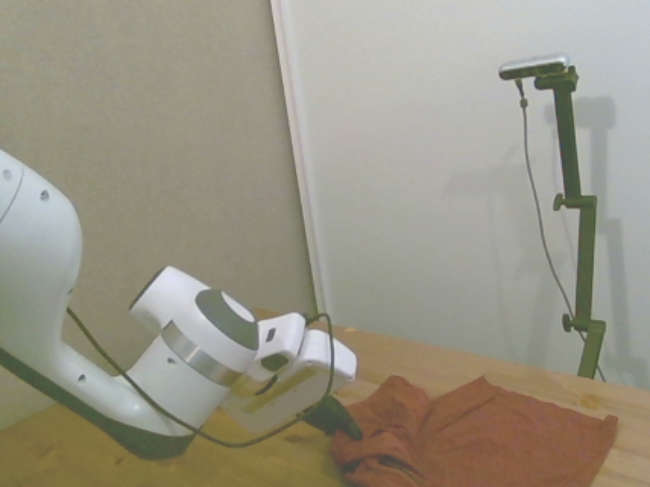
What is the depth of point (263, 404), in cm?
77.4
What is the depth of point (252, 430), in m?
0.811
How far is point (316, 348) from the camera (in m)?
0.708
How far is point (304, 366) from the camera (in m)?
0.723
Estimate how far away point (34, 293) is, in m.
0.472
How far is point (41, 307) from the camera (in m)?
0.483
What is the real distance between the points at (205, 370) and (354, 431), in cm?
28.5
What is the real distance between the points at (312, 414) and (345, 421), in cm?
4.6
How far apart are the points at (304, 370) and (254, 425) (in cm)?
13.9
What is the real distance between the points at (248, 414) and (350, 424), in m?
0.137
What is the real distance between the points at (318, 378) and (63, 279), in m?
0.343
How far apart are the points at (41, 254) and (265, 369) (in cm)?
31.4
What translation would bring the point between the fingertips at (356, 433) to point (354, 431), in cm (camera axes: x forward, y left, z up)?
-1.6, 0.2, 0.7
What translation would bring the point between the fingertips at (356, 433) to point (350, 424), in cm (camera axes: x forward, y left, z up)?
-1.8, 0.9, 1.8
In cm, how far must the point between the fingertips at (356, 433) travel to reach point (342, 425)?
3.6
